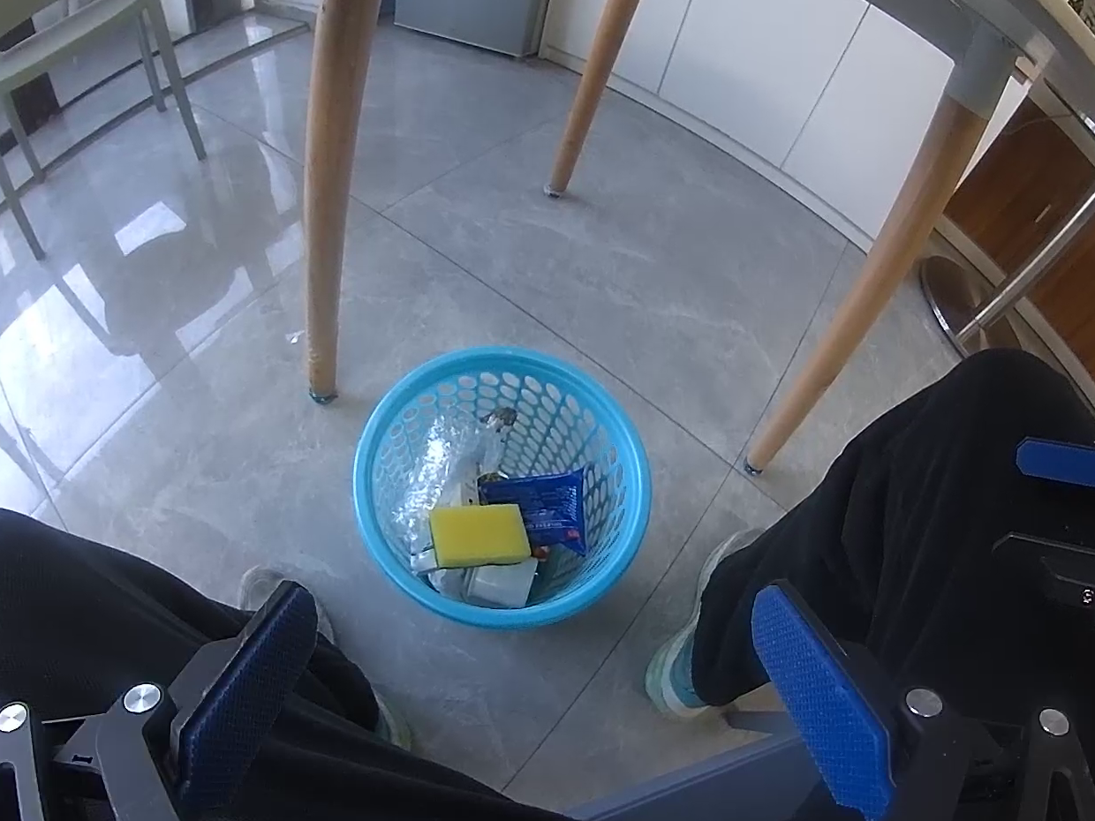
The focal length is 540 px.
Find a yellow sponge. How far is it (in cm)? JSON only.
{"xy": [469, 534], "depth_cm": 48.9}
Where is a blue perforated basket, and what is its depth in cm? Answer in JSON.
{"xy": [567, 426], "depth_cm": 57.5}
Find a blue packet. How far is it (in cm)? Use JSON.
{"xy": [552, 502], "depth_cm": 54.8}
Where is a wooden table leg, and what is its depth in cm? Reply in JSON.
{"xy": [611, 44], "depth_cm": 65.9}
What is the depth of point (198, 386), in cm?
71.6
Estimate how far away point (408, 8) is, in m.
1.24
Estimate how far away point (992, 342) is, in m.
1.11
